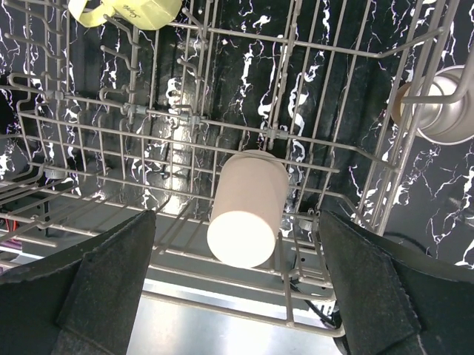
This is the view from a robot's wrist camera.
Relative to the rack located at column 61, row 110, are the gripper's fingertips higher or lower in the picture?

Lower

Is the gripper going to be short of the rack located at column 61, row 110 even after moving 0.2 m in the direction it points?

Yes

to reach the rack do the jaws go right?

No

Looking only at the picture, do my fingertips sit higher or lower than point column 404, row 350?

Higher

